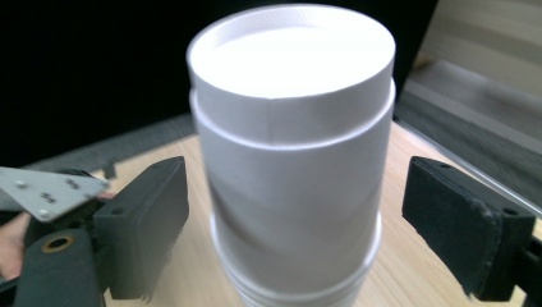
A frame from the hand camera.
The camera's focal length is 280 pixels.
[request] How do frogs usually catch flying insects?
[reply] Frogs usually catch them by flicking out a long, sticky tongue.
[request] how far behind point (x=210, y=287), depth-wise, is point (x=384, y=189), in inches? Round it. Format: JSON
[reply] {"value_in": 3}
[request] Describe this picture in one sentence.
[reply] A stack of white, upside-down cups stands on a light wooden surface between two black gripper fingers.
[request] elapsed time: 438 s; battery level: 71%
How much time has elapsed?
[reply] 438 s
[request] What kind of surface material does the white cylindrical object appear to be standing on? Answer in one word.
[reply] Wood
